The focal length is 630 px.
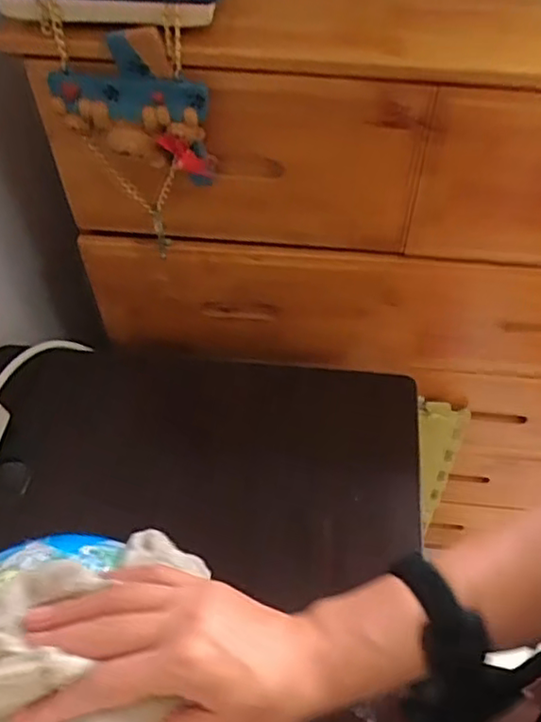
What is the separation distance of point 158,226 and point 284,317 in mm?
203

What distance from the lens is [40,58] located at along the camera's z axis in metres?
0.59

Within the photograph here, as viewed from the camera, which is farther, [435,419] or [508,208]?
[435,419]

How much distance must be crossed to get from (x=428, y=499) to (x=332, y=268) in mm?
553

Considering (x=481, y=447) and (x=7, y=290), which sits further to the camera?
(x=481, y=447)

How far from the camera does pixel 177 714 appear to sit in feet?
1.02

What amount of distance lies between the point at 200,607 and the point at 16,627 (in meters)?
0.10

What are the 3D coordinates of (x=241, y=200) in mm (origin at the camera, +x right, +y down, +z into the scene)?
(-31, -172, 688)

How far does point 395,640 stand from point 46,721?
17.8 cm

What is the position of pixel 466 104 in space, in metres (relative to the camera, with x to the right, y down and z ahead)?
(0.180, -0.234, 0.578)

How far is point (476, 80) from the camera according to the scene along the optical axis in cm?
55.5

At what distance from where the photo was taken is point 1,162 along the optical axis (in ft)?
2.57

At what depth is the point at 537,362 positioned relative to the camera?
0.85 metres

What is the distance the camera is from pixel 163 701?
310mm

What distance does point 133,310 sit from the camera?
2.725ft

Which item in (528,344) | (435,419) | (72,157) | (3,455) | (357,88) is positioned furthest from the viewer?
(435,419)

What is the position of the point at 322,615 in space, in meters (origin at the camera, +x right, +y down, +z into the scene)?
(0.030, 0.145, 0.353)

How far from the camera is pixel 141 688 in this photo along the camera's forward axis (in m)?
0.30

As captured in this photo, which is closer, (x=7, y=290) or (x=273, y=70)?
(x=273, y=70)

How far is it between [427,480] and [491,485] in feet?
0.53

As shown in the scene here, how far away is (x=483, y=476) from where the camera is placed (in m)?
1.11

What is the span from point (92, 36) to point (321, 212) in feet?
0.90

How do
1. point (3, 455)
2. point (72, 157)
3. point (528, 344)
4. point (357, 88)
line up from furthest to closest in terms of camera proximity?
point (528, 344)
point (3, 455)
point (72, 157)
point (357, 88)
